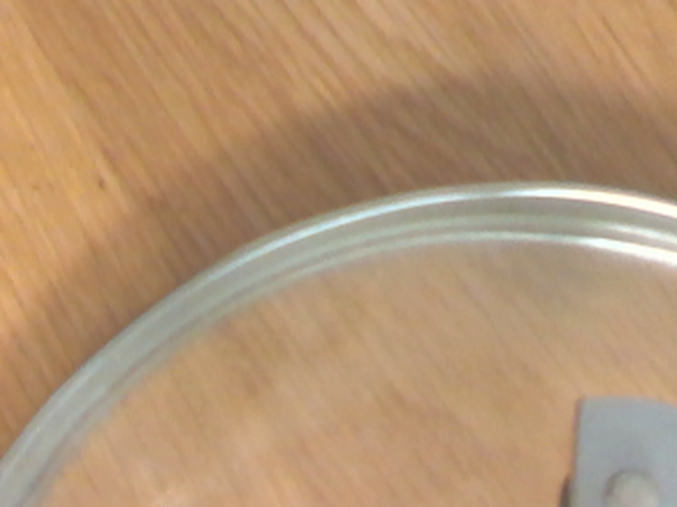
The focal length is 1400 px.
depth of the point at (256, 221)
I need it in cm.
19.4 centimetres
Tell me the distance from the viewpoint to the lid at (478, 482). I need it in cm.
19.1 centimetres
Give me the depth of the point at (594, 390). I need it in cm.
19.4 centimetres
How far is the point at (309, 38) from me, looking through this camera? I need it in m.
0.197 metres
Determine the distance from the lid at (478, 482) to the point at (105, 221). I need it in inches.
2.4 inches
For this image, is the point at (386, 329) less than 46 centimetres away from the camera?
Yes
